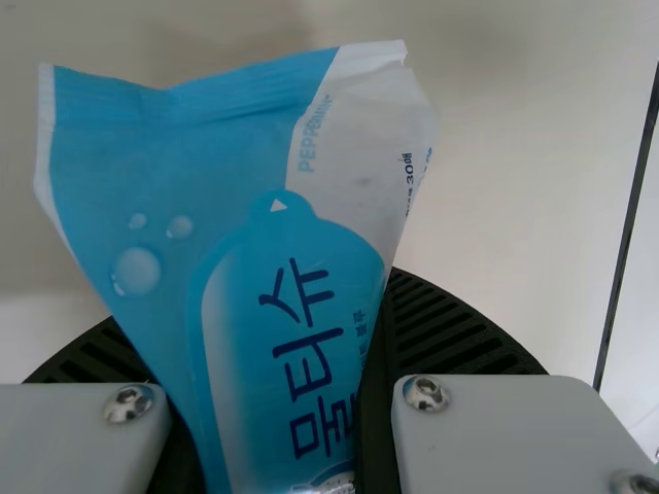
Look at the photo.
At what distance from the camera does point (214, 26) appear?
About 119 millimetres.

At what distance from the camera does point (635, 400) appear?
About 402 millimetres.

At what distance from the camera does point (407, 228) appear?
About 179 millimetres.

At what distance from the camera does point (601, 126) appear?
About 248 millimetres.

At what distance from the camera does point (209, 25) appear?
About 118 millimetres.

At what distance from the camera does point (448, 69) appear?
About 171 millimetres.

